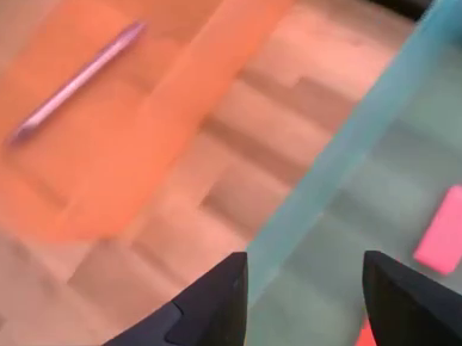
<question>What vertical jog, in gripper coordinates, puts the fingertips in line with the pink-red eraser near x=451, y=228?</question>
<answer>down by 1.4 in</answer>
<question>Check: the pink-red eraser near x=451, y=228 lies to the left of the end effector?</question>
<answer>no</answer>
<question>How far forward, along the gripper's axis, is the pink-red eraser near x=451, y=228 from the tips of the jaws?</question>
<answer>about 4.2 in</answer>
